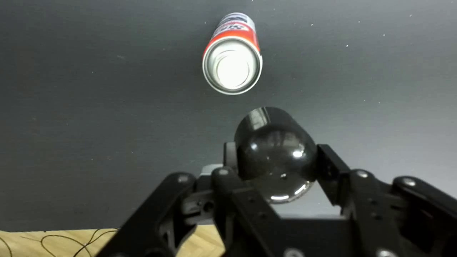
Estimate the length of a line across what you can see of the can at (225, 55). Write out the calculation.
Actual size ≈ 4.9 cm
Endpoints: (202, 60), (259, 48)
Apparent size = √((259 − 202)² + (60 − 48)²) = 58 px
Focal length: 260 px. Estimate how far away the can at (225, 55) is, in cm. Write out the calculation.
Distance = focal length × actual size ÷ apparent size = 260 × 4.9 ÷ 58 = 22.0 cm
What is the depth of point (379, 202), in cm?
9.6
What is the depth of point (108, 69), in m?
0.38
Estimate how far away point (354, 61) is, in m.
0.36
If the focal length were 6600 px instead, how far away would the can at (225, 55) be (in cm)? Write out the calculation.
Distance = focal length × actual size ÷ apparent size = 6600 × 4.9 ÷ 58 = 557.6 cm
